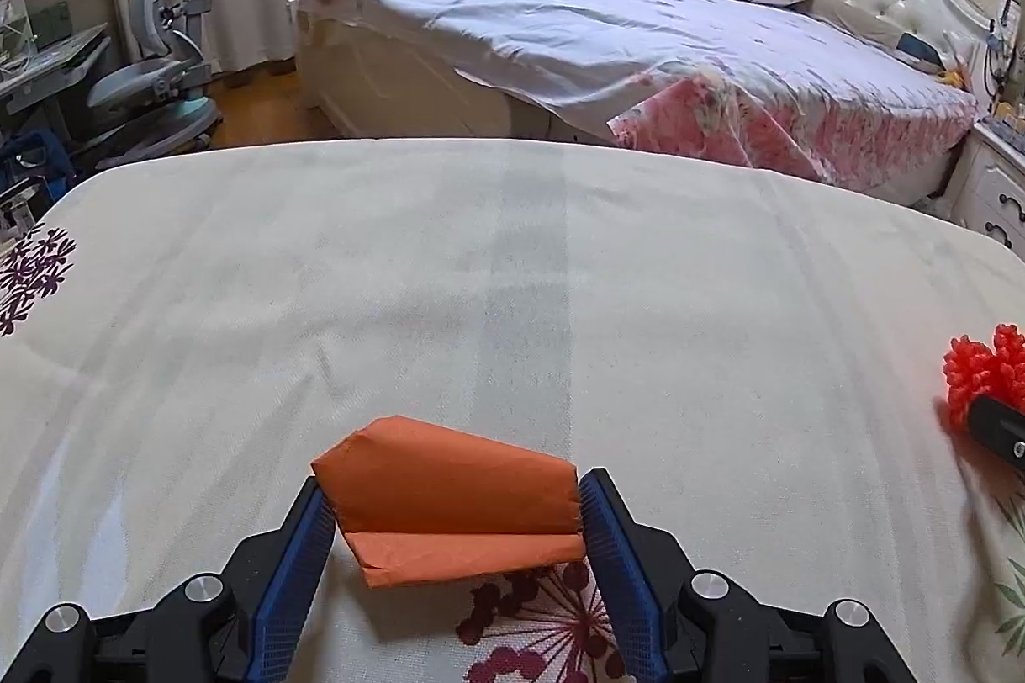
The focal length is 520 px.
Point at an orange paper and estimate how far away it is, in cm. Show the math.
Location: (431, 505)
Edges: (333, 507), (577, 483)
Apparent size = √((577 - 333)² + (507 - 483)²) = 245 px
Actual size ≈ 5.3 cm
Distance from the camera = focal length · actual size / apparent size = 520 · 5.3 / 245 = 11.2 cm
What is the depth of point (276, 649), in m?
0.069
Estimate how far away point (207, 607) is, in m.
0.067
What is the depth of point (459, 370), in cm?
16.7
